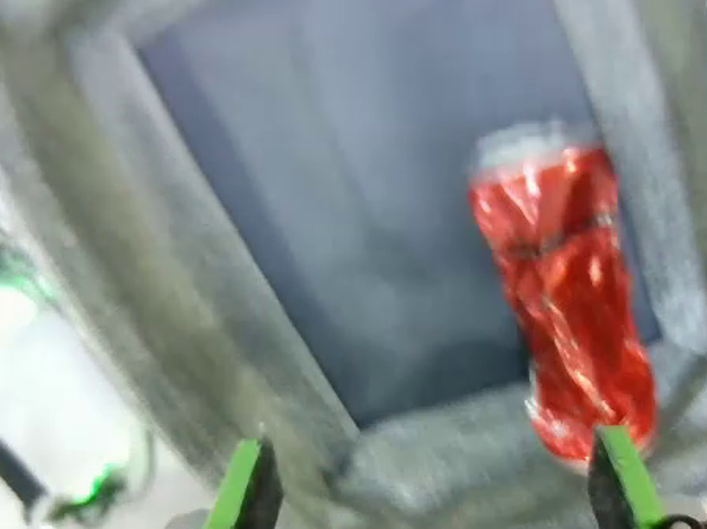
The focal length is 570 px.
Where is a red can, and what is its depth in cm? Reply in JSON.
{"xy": [564, 299], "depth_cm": 20.9}
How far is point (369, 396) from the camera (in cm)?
27.4
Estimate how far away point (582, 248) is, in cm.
20.7
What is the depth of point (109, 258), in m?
0.195
